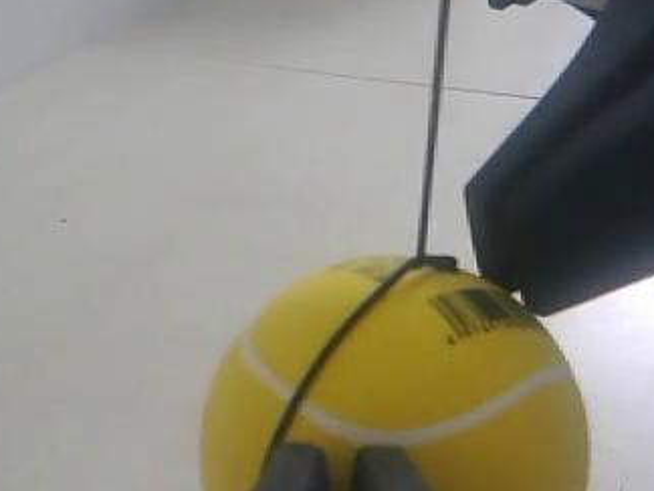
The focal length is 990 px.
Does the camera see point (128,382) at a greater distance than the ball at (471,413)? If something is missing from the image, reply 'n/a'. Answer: Yes.
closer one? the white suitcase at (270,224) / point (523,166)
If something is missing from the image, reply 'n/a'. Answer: n/a
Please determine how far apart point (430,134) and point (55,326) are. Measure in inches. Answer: 11.4 in.
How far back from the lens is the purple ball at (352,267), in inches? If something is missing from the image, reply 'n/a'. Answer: n/a
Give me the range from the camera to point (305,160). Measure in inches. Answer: 25.5 in.
